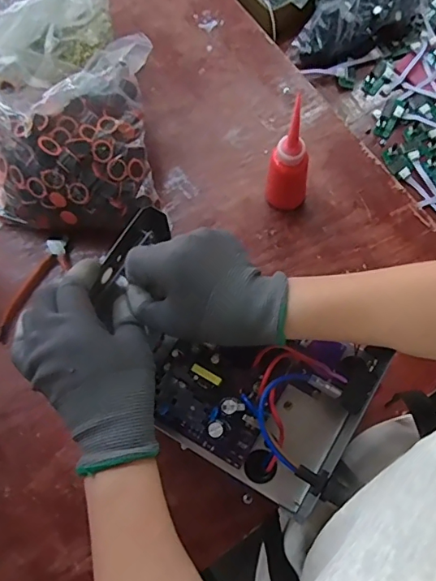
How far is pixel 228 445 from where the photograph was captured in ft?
1.273

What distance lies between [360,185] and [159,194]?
250 millimetres

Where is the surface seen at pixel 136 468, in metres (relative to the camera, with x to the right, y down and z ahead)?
(-0.051, 0.114, 0.311)

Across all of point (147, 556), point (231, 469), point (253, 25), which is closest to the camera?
point (147, 556)

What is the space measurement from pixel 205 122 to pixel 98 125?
5.74 inches

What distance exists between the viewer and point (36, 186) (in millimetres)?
560

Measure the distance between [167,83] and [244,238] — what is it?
24.5cm

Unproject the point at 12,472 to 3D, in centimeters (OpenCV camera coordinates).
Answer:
(-21.8, 19.5, 52.9)

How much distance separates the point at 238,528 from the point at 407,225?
39.7 centimetres

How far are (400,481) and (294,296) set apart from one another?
14.6cm

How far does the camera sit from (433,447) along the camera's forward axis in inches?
9.74

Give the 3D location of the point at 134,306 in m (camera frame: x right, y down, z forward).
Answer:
(-0.061, 0.013, 0.372)

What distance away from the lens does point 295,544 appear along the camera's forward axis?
387mm

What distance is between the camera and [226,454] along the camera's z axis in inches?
15.24

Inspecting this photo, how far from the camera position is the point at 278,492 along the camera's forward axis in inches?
15.05

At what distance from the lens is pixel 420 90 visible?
74.7cm

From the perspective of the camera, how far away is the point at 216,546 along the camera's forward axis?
48.1 centimetres

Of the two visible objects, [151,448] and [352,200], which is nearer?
[151,448]

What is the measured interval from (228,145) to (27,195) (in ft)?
0.829

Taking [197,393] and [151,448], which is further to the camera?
[197,393]

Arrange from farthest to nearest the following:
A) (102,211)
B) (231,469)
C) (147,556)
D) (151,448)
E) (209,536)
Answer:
(102,211) → (209,536) → (231,469) → (151,448) → (147,556)

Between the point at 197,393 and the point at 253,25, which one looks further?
the point at 253,25

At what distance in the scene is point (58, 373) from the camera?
33.3cm
